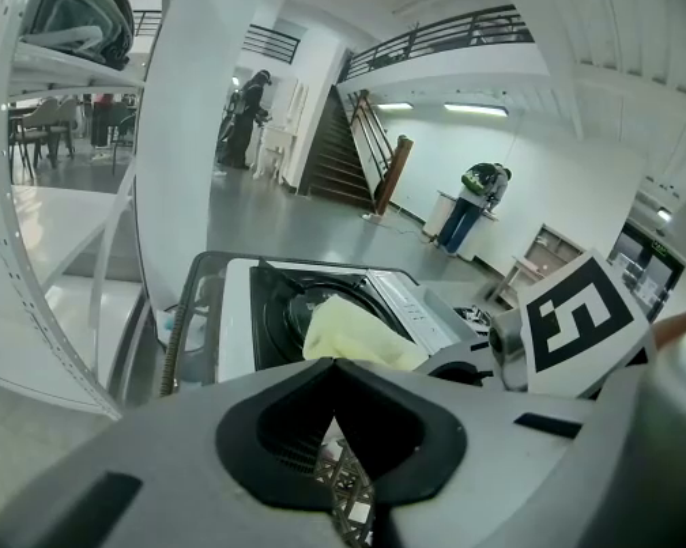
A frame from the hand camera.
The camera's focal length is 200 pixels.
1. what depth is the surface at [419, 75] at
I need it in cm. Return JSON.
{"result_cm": 246.1}
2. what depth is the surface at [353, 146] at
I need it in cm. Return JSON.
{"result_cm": 373.7}
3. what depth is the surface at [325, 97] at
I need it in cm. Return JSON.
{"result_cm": 197.9}
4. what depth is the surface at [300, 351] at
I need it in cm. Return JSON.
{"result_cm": 21.1}
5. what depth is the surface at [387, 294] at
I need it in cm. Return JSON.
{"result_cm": 37.0}
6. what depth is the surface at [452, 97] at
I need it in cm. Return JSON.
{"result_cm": 273.8}
